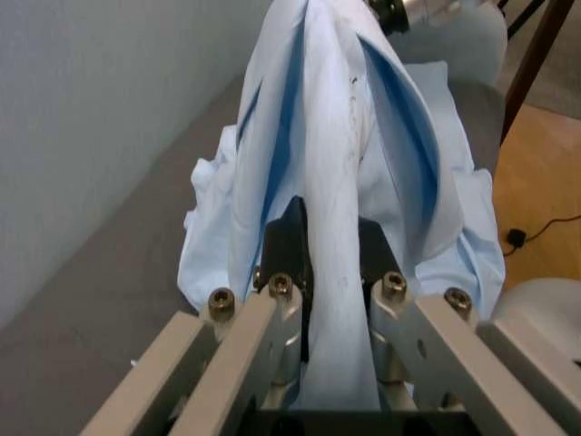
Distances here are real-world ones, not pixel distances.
Determine the distance from the point at <87, 285> to the point at <133, 222>. Reply in plain English.
The segment joining the point at <87, 285> and the point at <133, 222> has a length of 108 millimeters.

From where the camera stands, is the point at <96, 62> or the shirt at pixel <318, 118> closer? Reply in plain English.
Between the point at <96, 62> and the shirt at pixel <318, 118>, the one more in the foreground is the shirt at pixel <318, 118>.

the depth at the point at <115, 111>? Reply in plain English.
From the look of it, the point at <115, 111> is 532 millimeters from the camera.

